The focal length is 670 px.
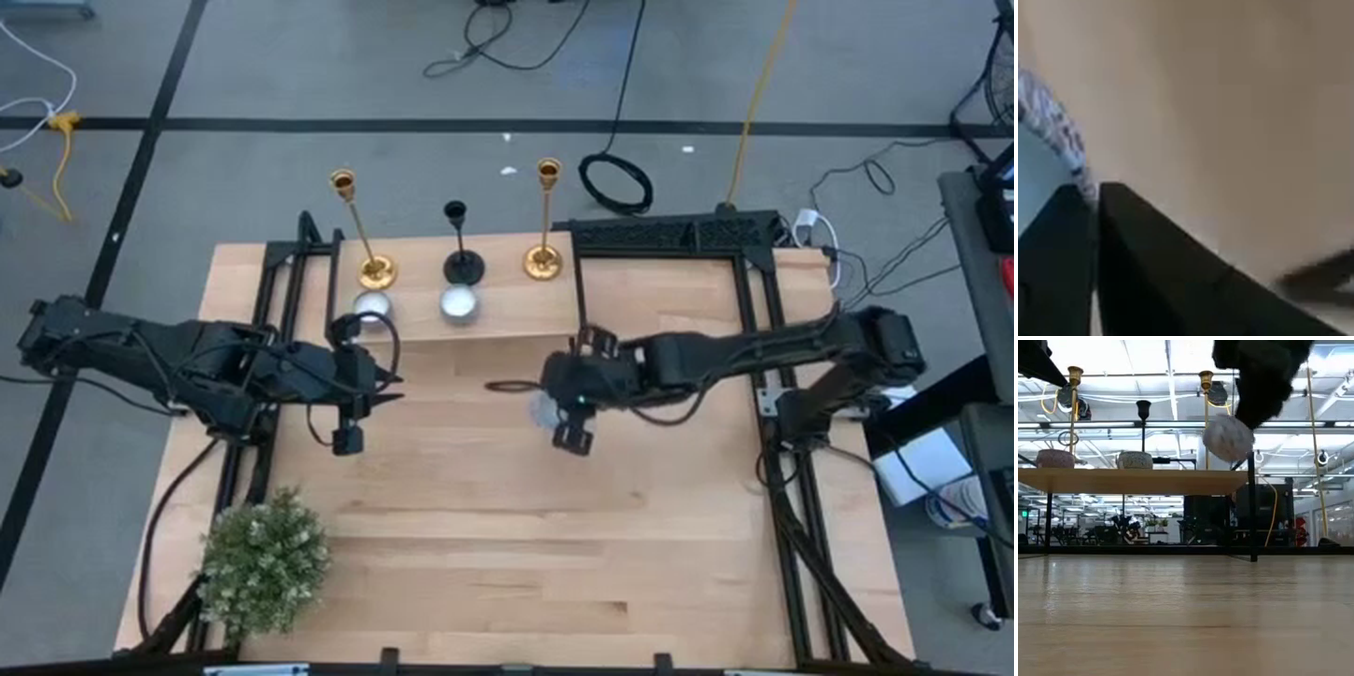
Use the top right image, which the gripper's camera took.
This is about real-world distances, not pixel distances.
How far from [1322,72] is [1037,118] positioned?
22.5 cm

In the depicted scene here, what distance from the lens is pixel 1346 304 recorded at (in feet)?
0.994

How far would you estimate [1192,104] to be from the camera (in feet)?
0.951

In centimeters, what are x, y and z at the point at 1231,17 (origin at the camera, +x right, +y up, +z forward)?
(1.9, 6.7, 30.1)

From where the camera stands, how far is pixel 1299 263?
298mm

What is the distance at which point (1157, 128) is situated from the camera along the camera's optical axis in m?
0.283

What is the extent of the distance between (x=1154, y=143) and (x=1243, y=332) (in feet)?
0.720

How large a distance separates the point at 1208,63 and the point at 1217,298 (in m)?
0.231

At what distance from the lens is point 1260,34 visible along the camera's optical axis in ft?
1.001

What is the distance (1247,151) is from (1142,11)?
0.244ft

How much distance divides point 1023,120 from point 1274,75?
0.695 ft

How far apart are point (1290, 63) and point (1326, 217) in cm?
6.8

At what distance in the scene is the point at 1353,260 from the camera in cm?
30.7

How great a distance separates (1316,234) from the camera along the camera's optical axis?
30.3cm

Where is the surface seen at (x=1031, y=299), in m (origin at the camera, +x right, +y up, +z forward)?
(-0.015, -0.013, 0.066)

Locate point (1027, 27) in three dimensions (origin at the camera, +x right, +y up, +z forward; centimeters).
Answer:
(-6.6, 5.8, 26.8)

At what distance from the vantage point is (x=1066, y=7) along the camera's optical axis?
0.901ft

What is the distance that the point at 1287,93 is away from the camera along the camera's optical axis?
0.306 metres
